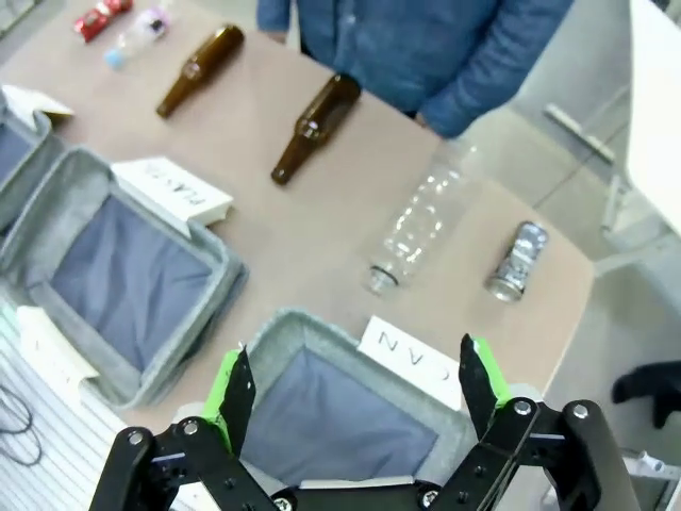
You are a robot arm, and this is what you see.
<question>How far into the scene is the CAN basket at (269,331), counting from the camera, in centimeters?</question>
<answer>approximately 39.4 cm</answer>
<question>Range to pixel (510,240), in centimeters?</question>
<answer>approximately 54.3 cm</answer>
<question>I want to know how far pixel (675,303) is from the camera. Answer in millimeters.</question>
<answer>approximately 1516 mm</answer>
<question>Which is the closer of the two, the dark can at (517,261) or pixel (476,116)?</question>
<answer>the dark can at (517,261)</answer>
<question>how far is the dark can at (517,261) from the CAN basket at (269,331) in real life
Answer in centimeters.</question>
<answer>approximately 33.5 cm</answer>
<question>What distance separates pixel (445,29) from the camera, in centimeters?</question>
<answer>approximately 46.6 cm</answer>
